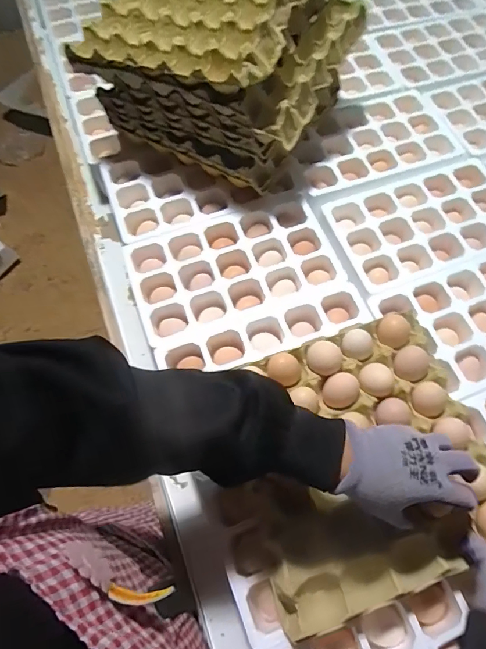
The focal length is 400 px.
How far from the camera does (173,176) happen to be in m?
0.736

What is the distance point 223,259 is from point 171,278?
0.084m

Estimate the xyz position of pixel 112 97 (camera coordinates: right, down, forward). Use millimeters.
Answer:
(-194, -349, 724)

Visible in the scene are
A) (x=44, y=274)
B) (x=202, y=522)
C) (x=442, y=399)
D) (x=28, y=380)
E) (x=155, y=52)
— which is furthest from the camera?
(x=44, y=274)

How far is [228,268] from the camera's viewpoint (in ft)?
2.110

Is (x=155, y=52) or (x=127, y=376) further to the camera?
(x=155, y=52)

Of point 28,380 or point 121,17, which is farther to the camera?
point 121,17

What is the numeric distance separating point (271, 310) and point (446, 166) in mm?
419

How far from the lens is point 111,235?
81.6cm

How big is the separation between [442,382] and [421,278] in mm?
186

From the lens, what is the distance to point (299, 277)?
62.3 centimetres

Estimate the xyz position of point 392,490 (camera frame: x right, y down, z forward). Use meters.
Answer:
(0.125, 0.139, 0.301)

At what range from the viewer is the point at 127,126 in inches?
29.81

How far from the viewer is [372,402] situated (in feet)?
1.467

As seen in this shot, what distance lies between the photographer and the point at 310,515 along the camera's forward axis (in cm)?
51.8

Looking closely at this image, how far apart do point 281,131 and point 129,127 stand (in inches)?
11.39

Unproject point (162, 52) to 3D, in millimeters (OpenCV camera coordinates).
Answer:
(-100, -365, 626)

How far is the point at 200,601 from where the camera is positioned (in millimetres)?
449

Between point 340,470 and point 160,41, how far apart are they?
656mm

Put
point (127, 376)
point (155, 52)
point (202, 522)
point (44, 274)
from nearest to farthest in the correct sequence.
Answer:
point (127, 376), point (202, 522), point (155, 52), point (44, 274)

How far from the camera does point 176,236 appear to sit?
673 mm

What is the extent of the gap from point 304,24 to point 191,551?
765 millimetres
